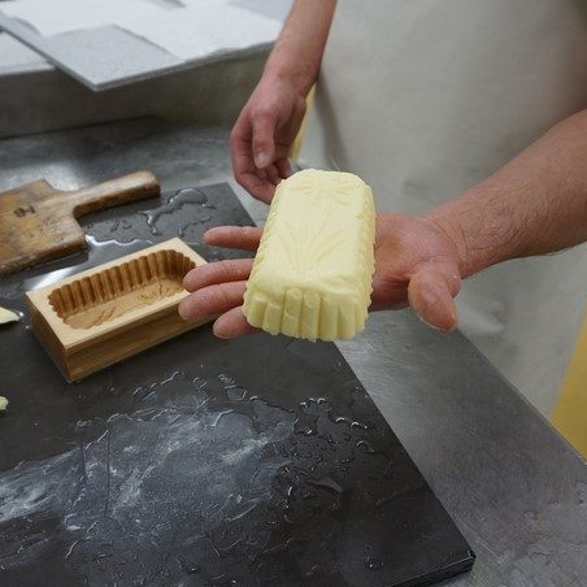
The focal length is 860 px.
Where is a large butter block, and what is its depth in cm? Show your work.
Location: (314, 259)
Edges: (296, 337), (335, 172)
Apparent span = √((335 − 296)² + (337 − 172)²) = 170 px
Physical span ≈ 11.2 cm
Distance from the camera = focal length × physical span / apparent span = 860 × 11.2 / 170 = 56.7 cm
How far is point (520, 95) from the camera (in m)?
0.716
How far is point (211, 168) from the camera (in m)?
0.963
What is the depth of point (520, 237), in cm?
60.2
